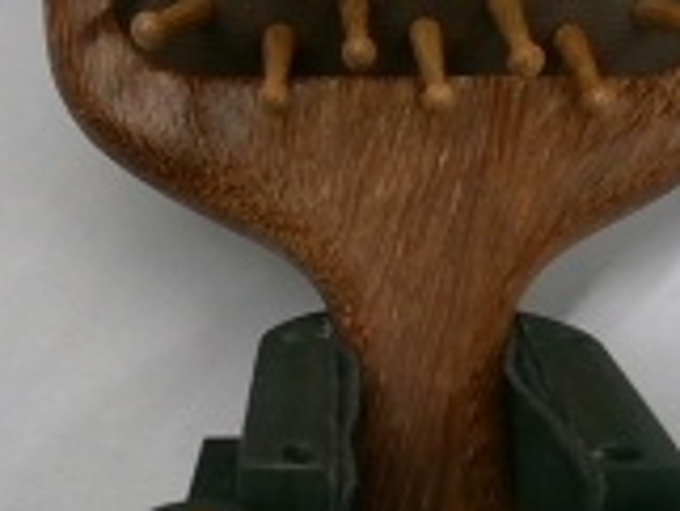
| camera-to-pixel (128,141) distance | 9.4 cm |
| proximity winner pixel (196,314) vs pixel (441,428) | Pixel (441,428) |
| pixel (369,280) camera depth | 9.1 cm |
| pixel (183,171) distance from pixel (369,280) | 2.2 cm |
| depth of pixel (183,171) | 9.4 cm |
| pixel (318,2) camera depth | 9.4 cm |
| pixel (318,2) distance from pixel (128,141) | 2.4 cm |
